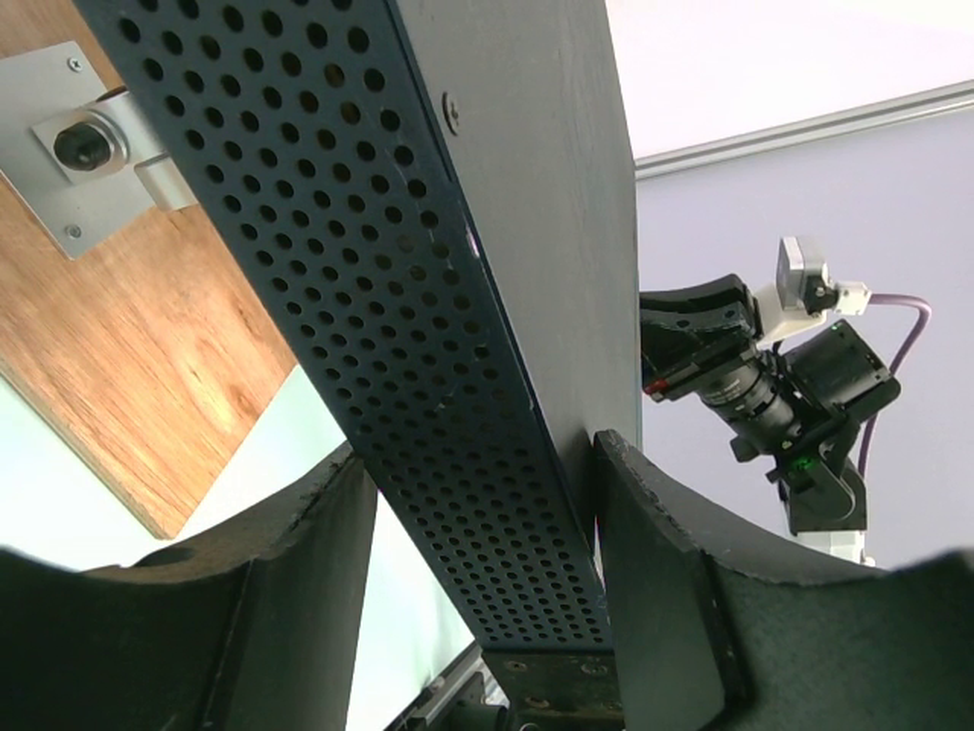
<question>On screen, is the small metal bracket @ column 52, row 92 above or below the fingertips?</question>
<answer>In the shot, the small metal bracket @ column 52, row 92 is above the fingertips.</answer>
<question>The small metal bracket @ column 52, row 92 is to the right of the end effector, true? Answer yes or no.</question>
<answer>No.</answer>
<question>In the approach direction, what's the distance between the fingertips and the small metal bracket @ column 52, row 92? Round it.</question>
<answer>0.26 m along the approach axis.</answer>
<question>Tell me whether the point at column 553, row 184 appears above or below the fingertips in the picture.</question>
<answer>The point at column 553, row 184 appears above the fingertips in the picture.</answer>
